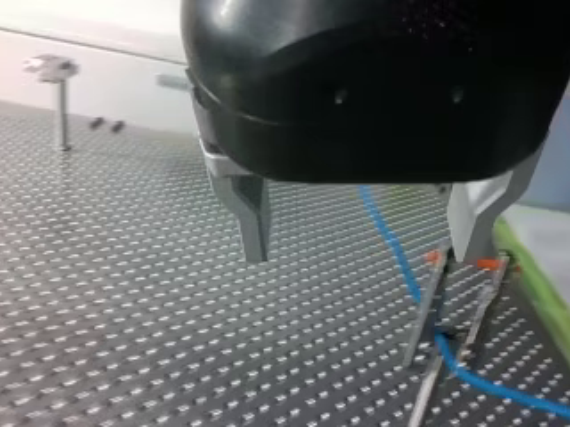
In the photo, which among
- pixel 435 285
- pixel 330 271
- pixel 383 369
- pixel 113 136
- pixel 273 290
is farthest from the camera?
pixel 113 136

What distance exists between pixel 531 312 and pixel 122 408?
0.394 m

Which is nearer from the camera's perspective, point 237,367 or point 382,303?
point 237,367

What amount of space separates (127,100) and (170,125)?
0.107 m

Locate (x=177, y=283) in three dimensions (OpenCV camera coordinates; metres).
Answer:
(-0.091, 0.060, 0.462)

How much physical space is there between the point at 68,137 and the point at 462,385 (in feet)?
1.942

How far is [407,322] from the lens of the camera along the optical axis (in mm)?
467

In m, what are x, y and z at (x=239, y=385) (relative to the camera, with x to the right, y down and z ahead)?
(-0.030, 0.115, 0.362)

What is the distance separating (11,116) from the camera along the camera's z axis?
783 mm

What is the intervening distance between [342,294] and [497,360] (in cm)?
14.3

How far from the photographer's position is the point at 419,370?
406 mm

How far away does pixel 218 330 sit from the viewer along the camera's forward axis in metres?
0.412

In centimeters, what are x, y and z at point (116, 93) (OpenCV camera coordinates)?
(-38.2, -27.3, 127.3)

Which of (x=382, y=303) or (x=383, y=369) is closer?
(x=383, y=369)

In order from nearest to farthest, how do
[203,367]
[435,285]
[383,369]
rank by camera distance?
[435,285], [203,367], [383,369]

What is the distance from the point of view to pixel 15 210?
21.02 inches

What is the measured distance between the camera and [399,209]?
2.386 ft

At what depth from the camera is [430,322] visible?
0.748 ft

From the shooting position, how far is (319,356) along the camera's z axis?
40.5cm

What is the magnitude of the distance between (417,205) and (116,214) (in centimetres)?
40.6

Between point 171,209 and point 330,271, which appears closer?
point 330,271

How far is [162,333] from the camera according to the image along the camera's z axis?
0.399 meters

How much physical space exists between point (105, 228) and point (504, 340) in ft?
1.262
